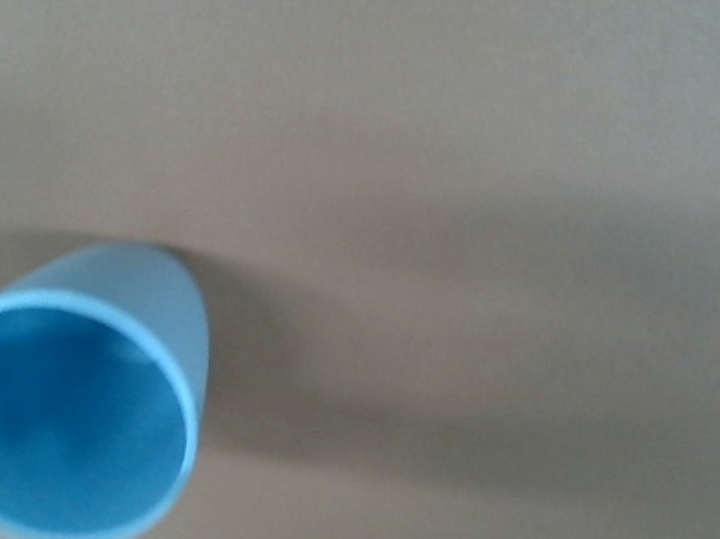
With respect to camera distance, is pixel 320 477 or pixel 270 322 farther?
pixel 320 477

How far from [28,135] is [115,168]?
3.5 cm

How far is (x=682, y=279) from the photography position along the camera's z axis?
30.1 cm

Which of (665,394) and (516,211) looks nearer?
(516,211)

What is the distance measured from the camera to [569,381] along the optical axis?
1.017 feet

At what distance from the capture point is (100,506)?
0.218 meters

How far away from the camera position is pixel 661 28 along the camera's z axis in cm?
27.3

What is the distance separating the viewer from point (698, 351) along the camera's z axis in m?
0.311

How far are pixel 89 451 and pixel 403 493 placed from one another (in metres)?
0.144

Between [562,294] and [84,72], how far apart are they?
0.673 feet

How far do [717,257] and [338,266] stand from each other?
0.150 m

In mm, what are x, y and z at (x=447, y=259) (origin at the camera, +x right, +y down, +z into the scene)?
(34, -4, 290)

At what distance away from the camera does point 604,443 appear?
32.0cm

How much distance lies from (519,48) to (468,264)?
0.082 metres

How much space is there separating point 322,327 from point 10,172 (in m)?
0.137

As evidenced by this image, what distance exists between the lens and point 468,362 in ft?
0.996

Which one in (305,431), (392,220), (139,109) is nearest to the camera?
(139,109)

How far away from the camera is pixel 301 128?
0.271 metres

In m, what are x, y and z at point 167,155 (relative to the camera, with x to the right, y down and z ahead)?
(-0.074, -0.043, 0.269)

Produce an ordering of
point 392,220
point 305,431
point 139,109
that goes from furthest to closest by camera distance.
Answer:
point 305,431 > point 392,220 > point 139,109

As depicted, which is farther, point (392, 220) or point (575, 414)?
point (575, 414)

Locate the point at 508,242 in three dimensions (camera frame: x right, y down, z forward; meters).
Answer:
(0.058, -0.010, 0.291)

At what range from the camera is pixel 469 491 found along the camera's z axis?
0.321 metres
